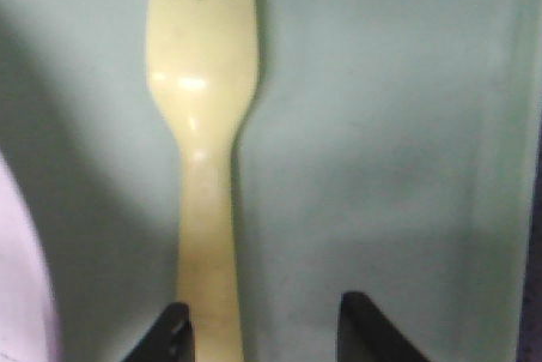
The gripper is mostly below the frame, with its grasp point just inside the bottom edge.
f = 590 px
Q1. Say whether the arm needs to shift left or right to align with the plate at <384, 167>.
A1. right

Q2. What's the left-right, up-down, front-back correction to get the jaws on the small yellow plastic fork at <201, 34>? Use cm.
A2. left: 1.8; up: 5.5; forward: 4.3

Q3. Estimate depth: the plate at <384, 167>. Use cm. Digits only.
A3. 14.8

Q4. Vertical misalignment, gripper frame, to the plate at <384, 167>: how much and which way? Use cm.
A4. up: 2.2

